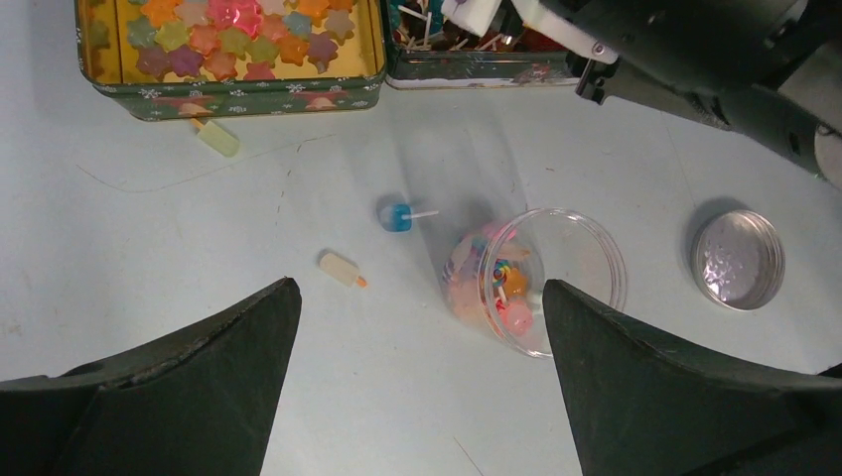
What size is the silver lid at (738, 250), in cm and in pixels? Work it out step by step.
Physical span ≈ 8.5 cm
Opposite edges: (738, 210), (738, 308)
Span in the image = 308 - 210 = 98 px
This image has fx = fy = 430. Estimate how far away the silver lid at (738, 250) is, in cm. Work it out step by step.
Distance = focal length * physical span / span in the image = 430 * 8.5 / 98 = 37.3 cm
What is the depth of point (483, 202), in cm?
32.7
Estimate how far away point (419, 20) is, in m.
0.312
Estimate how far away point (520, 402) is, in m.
0.323
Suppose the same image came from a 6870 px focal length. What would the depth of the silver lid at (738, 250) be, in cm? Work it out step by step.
Distance = focal length * physical span / span in the image = 6870 * 8.5 / 98 = 595.9 cm
